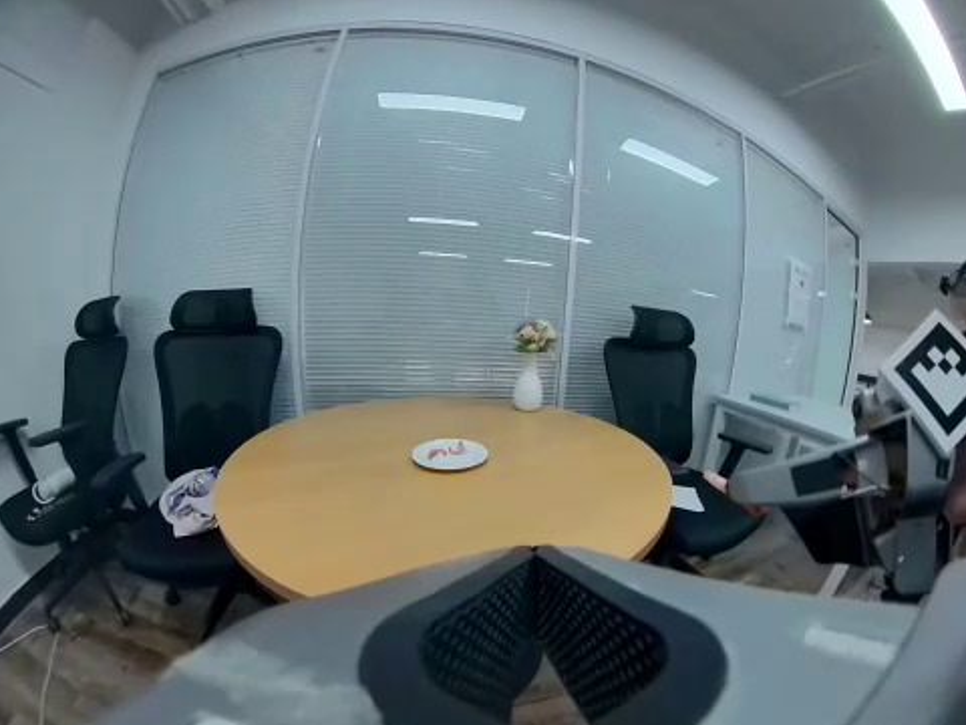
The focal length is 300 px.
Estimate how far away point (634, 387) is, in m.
1.156
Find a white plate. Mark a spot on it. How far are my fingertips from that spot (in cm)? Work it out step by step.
Where the fingertips would meet: at (542, 528), depth: about 11.0 cm
White plate: at (437, 454), depth: about 60.0 cm
Ahead = object depth - fingertip depth = 60.0 - 11.0 = 49.0 cm
Right of the fingertips: about -18.0 cm
Down from the fingertips: about 8.0 cm
Total distance = sqrt(ahead^2 + right^2 + down^2) = sqrt(49.0^2 + (-18.0)^2 + 8.0^2) = 52.8 cm
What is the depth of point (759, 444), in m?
1.006
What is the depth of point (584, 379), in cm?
130.8
